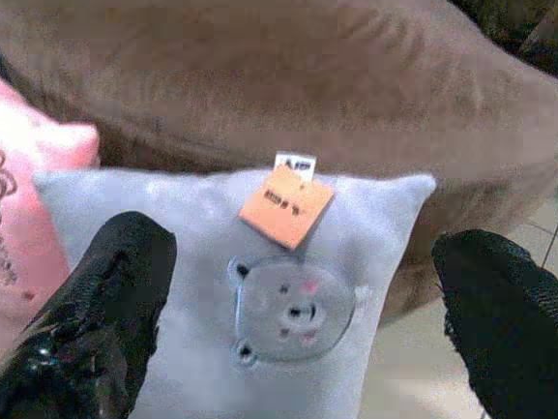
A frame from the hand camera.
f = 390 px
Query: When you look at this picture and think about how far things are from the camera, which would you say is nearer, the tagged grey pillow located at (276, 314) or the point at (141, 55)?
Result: The tagged grey pillow located at (276, 314).
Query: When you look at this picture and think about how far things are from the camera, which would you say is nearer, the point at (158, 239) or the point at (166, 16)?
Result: The point at (158, 239).
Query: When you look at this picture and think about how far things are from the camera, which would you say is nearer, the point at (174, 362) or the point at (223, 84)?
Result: The point at (174, 362).
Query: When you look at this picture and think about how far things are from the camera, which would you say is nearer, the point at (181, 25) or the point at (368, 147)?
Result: The point at (368, 147).
